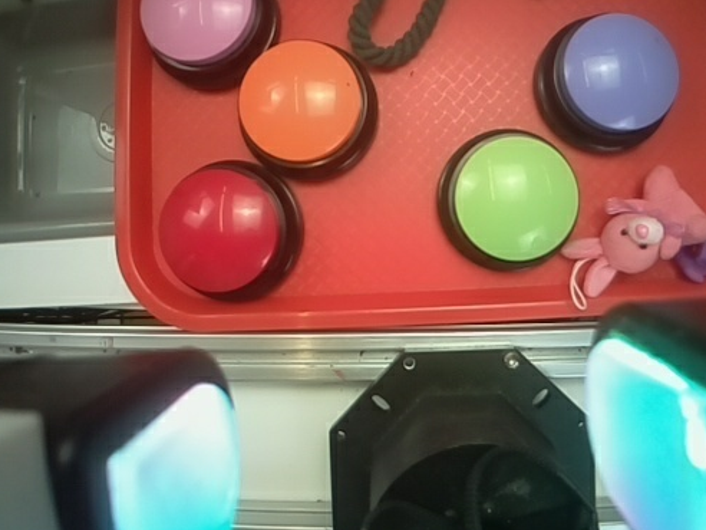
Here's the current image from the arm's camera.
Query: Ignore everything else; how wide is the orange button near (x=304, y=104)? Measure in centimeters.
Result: 8.1 cm
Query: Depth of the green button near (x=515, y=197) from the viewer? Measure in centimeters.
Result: 26.9 cm
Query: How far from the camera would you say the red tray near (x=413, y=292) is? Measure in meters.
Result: 0.294 m
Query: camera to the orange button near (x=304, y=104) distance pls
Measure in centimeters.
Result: 27.3 cm
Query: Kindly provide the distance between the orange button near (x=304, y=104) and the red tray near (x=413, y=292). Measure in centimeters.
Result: 13.0 cm
